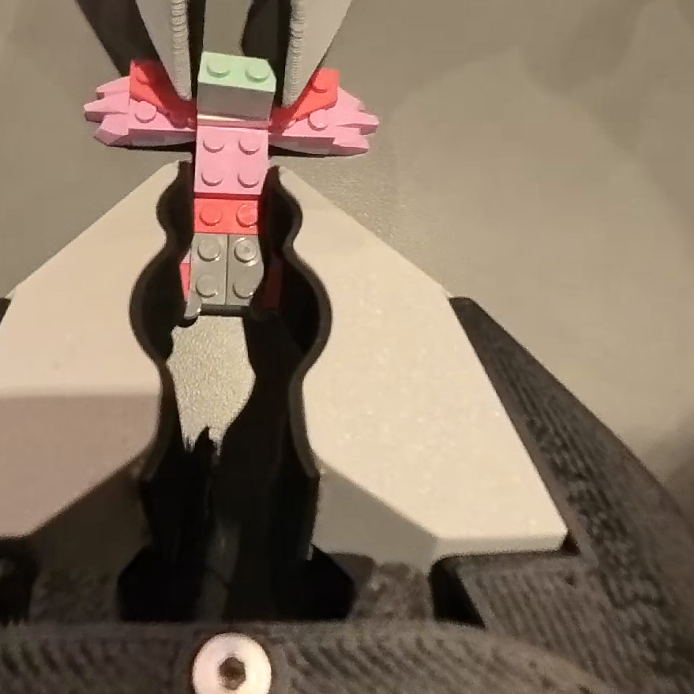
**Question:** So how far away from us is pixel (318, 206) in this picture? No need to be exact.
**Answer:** 12 cm

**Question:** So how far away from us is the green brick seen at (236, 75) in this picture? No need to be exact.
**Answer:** 12 cm

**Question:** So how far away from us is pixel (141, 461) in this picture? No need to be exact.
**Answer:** 7 cm

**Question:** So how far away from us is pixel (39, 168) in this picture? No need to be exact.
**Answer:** 14 cm

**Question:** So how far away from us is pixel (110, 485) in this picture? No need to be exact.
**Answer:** 7 cm

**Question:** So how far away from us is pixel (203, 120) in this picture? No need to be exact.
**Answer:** 13 cm

